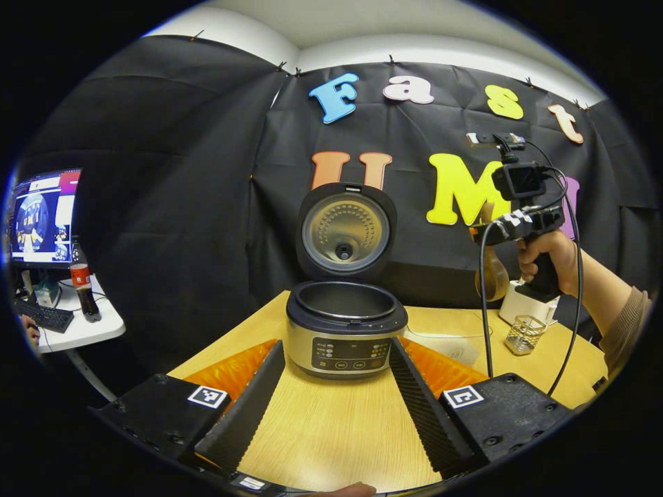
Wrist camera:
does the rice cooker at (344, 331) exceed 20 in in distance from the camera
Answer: No
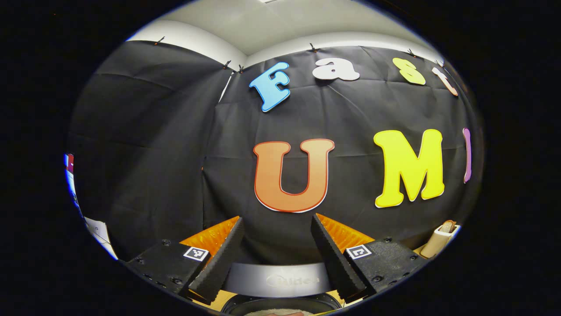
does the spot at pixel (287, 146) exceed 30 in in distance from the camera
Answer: No
